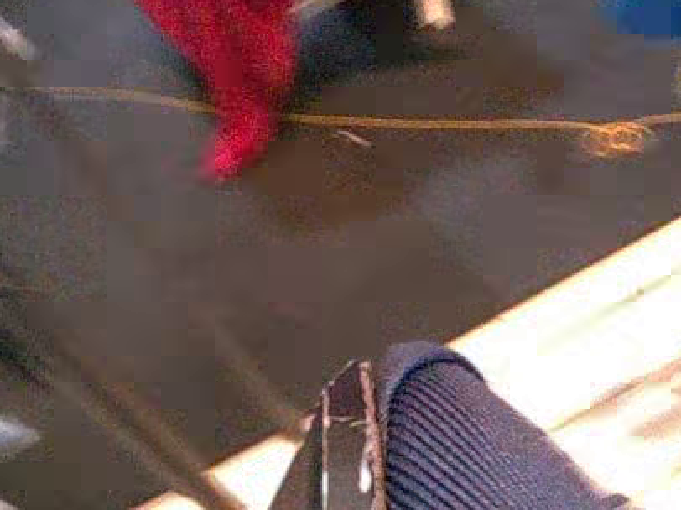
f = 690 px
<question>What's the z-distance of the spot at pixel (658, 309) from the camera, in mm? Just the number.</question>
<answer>925</answer>
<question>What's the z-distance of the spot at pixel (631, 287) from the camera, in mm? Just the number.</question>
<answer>941</answer>
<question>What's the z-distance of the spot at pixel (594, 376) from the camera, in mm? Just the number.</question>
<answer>900</answer>
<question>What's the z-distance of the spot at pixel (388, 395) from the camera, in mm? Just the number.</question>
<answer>94</answer>
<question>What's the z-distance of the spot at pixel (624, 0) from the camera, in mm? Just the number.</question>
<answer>508</answer>
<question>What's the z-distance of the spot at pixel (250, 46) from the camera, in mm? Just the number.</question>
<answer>1086</answer>
